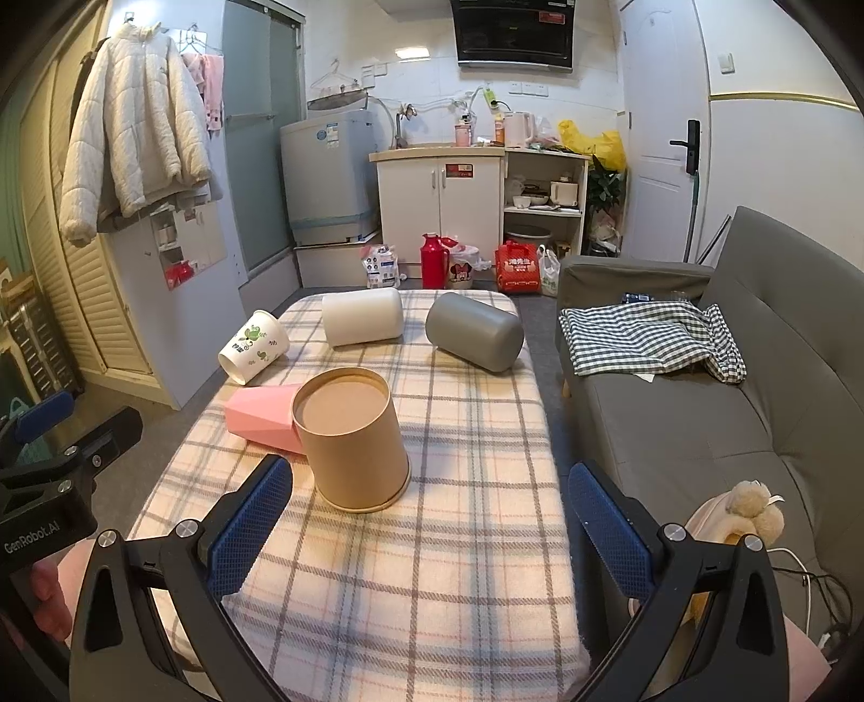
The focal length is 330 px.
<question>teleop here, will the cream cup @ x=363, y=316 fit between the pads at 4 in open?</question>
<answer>Yes</answer>
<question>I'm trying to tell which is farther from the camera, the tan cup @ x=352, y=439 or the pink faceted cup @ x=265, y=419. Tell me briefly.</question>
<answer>Looks like the pink faceted cup.</answer>
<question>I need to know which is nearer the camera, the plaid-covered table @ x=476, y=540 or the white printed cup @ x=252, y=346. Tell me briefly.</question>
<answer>The plaid-covered table sits closer.</answer>
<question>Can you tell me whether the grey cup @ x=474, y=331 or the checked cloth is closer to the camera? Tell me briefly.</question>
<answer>The grey cup is nearer the lens.</answer>
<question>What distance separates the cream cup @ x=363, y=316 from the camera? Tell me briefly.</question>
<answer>The depth is 16.4 in.</answer>
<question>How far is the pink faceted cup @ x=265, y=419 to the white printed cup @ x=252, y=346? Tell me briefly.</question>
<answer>About 5.8 in, straight-line.</answer>
